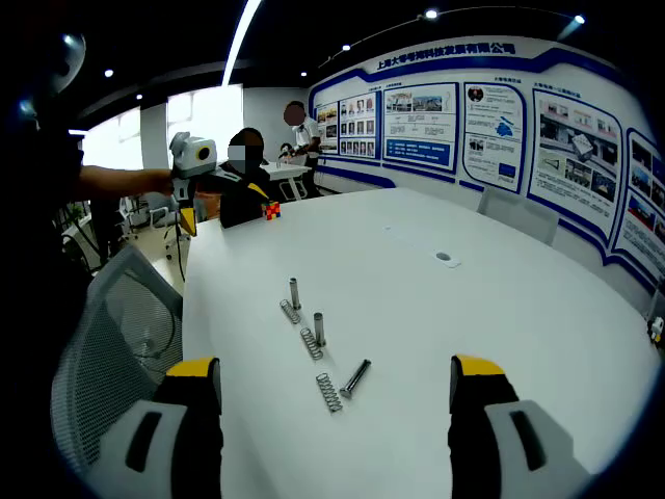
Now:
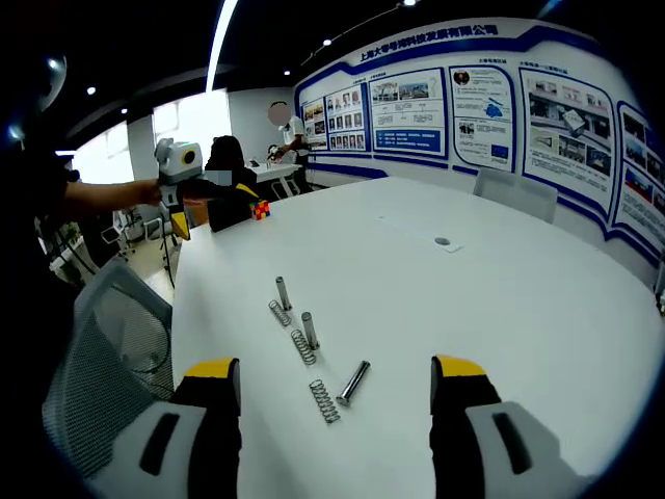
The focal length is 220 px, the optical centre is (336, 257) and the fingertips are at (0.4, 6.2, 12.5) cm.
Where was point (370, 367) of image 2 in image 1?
[371, 365]
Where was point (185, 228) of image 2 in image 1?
[192, 224]
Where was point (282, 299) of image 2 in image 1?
[292, 299]
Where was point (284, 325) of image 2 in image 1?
[293, 323]
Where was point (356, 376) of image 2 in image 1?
[358, 372]
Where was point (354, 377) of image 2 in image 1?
[357, 373]
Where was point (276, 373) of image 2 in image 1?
[285, 366]
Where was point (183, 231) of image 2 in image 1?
[190, 227]
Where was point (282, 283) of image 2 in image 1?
[294, 284]
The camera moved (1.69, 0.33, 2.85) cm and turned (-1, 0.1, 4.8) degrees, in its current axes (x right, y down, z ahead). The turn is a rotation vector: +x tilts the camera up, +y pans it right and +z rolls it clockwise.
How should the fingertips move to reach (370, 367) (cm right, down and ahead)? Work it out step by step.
In image 1: (371, 365)
Lens distortion: too large to triangulate
Depth ≈ 23.4 cm
Right of the camera ≈ 4.0 cm
Down from the camera ≈ 12.9 cm
From the fingertips = (right, down, depth) - fingertips = (4.0, 12.9, 23.4) - (0.4, 6.2, 12.5) = (3.6, 6.7, 10.9) cm
Between the fingers? no
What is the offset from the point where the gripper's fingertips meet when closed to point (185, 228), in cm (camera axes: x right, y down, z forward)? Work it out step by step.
In image 1: (192, 224)
Lens distortion: too large to triangulate
Depth ≈ 25.0 cm
Right of the camera ≈ -20.9 cm
Down from the camera ≈ -4.1 cm
From the fingertips = (right, down, depth) - fingertips = (-20.9, -4.1, 25.0) - (0.4, 6.2, 12.5) = (-21.3, -10.3, 12.5) cm
Between the fingers? no
